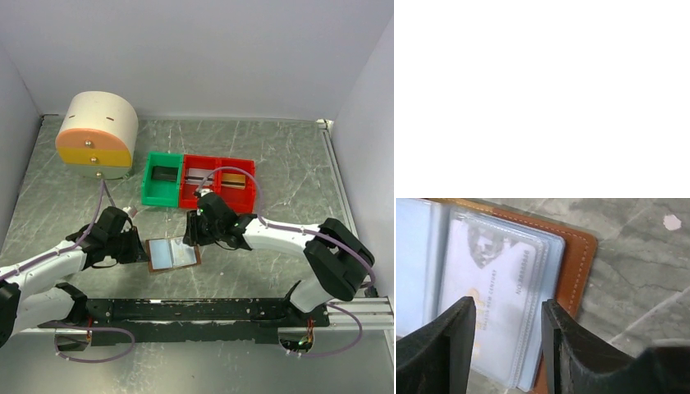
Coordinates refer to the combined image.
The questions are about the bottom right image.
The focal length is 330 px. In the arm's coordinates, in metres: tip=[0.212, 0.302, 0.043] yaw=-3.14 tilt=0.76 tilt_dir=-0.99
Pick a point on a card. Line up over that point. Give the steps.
Card: at (489, 285)
Spot straight below the gripper: (535, 286)
Offset right in the image ~ -0.027 m
Offset up in the image ~ -0.004 m
Image right, in the arm's axes = (cos(yaw), sin(yaw)) = (cos(-3.14), sin(-3.14)) = (-1.000, -0.002)
Image up, in the arm's axes = (-sin(yaw), cos(yaw)) = (0.002, -1.000)
Move = offset right * image right + offset up * image up = -0.027 * (-1.000, -0.002) + (-0.004) * (0.002, -1.000) = (0.027, 0.004) m
New position = tip + move = (0.212, 0.302) + (0.027, 0.004) = (0.239, 0.306) m
Length of the move = sqrt(0.027**2 + 0.004**2) = 0.027 m
Lined up to begin with (within 0.02 m)? 0.027 >= 0.02, so no
